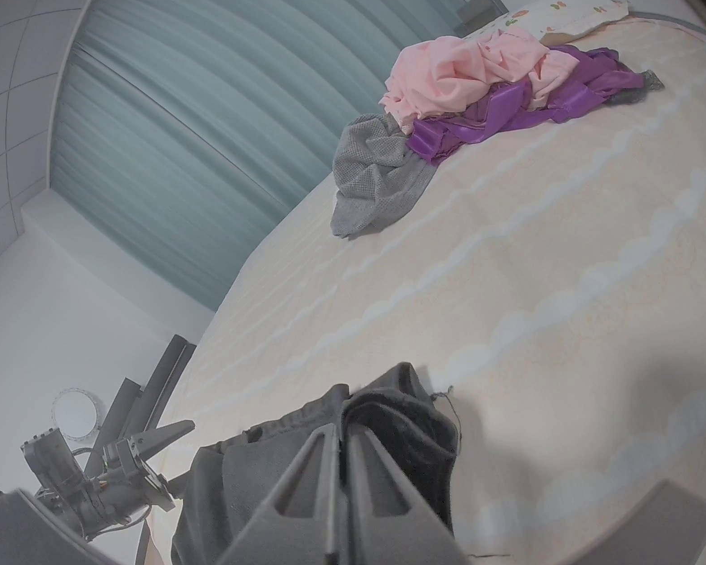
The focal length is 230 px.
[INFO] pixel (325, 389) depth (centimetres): 17.2
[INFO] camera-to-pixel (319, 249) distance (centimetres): 40.5
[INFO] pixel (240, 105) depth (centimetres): 113.0
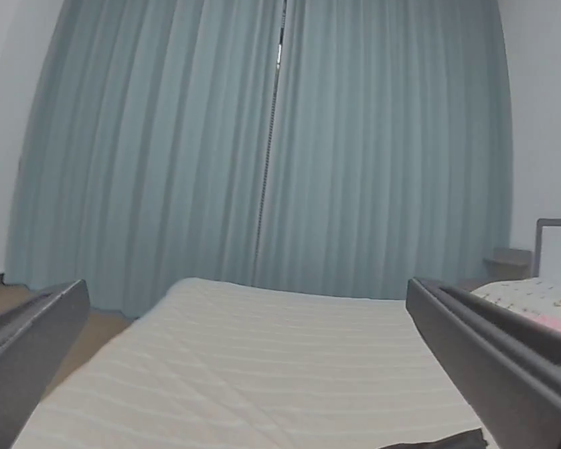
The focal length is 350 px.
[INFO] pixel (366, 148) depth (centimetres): 206.6
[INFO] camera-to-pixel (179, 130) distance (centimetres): 200.6
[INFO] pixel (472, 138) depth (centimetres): 211.1
